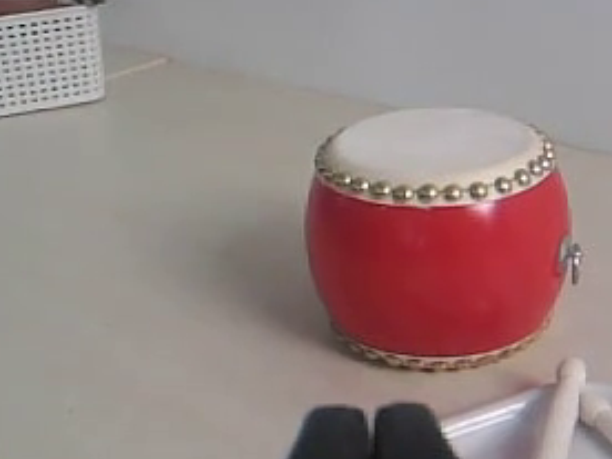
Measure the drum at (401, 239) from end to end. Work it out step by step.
True size ≈ 13.5 cm
Endpoints: (307, 239), (573, 239)
Size in pixels = 573 − 307 = 266 px
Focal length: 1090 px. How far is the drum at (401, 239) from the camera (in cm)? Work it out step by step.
Distance from the camera = focal length × true size / size in pixels = 1090 × 13.5 / 266 = 55.3 cm
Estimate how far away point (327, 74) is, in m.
1.007
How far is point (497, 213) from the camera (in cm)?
51.8
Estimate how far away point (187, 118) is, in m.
0.972
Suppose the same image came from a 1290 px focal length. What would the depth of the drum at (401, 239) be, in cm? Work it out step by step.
Distance from the camera = focal length × true size / size in pixels = 1290 × 13.5 / 266 = 65.5 cm
